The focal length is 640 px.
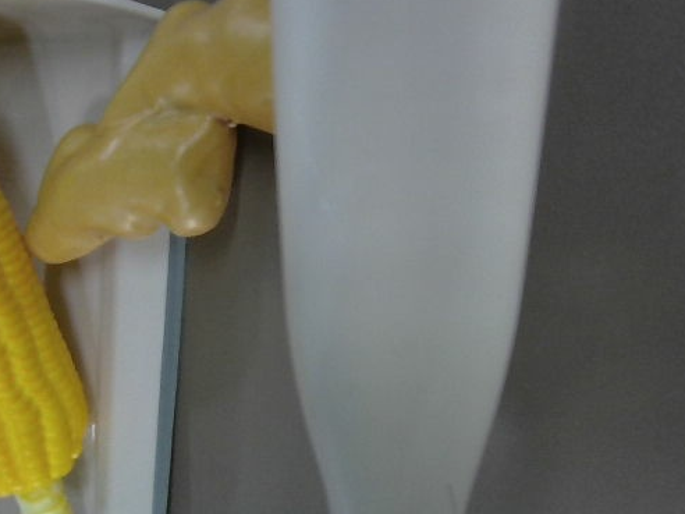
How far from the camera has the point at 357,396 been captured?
11.8 cm

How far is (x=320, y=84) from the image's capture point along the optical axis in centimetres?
10.9

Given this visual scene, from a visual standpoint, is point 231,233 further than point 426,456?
Yes

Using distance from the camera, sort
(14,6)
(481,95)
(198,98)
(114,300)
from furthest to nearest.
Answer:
(114,300), (14,6), (198,98), (481,95)

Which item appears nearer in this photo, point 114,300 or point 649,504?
point 649,504

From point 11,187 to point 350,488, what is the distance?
18.1 centimetres

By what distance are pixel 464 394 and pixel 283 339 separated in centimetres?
9.3

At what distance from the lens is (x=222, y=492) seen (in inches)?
9.13

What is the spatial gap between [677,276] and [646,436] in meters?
0.04

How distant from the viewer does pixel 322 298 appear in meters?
0.12

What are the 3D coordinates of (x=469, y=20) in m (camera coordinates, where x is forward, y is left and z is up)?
(0.106, -0.021, 0.039)

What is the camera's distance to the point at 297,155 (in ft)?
0.38

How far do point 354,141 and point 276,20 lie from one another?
1.07 inches

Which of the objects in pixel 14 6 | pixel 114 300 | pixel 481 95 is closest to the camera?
pixel 481 95

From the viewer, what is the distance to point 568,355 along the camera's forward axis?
0.543 feet

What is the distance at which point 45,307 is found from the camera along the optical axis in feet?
0.69

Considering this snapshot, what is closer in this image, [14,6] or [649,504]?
[649,504]

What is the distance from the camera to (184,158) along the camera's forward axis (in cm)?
16.8

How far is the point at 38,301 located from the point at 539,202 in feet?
0.51

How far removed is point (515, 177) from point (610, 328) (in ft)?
0.20

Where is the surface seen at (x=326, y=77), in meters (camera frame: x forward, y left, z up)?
(0.108, 0.003, 0.030)

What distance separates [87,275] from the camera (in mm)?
222

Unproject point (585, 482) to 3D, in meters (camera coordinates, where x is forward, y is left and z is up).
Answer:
(0.171, -0.064, -0.059)
